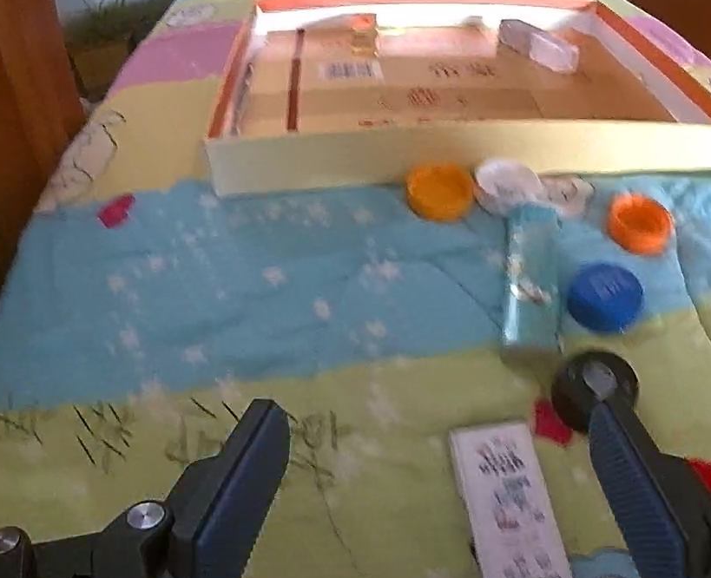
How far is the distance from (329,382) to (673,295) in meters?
0.149

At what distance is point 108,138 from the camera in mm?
297

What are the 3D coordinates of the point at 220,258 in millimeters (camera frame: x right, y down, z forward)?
(-59, -13, 227)

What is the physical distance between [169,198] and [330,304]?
110 mm

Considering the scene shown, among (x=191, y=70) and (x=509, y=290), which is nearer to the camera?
(x=509, y=290)

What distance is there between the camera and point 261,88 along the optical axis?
319 mm

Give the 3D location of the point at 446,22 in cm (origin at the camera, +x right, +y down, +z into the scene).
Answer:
(7.1, -22.5, 40.5)

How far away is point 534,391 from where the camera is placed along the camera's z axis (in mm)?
178

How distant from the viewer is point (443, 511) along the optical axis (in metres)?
0.151

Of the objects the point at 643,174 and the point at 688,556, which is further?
the point at 643,174

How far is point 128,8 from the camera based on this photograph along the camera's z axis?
1.720 meters

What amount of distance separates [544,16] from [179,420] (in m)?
0.423

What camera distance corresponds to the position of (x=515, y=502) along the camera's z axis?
0.461ft

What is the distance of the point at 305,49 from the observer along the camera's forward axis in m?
0.364

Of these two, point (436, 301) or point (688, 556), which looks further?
point (436, 301)

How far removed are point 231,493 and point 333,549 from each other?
72 mm

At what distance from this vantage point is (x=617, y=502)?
91 mm

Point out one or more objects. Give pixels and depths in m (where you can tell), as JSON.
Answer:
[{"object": "orange-rimmed cardboard tray", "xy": [470, 155], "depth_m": 0.248}, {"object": "clear patterned box", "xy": [540, 47]}, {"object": "teal tube", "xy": [531, 285], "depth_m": 0.196}, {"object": "gold box", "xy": [362, 34], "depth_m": 0.343}, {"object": "white flat box", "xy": [518, 528], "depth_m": 0.135}]
